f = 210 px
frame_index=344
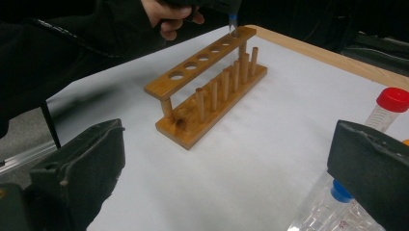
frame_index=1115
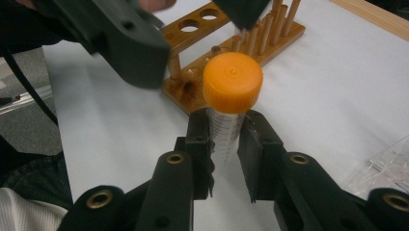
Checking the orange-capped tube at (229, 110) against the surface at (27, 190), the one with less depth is the orange-capped tube at (229, 110).
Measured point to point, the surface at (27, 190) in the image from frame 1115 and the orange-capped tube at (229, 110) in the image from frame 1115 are 13.2 in apart.
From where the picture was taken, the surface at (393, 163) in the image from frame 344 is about 2.4 in away.
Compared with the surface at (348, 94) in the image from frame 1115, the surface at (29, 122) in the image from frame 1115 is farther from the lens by 32.1 in.
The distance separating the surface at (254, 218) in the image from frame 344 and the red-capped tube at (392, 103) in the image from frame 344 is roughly 6.5 in.
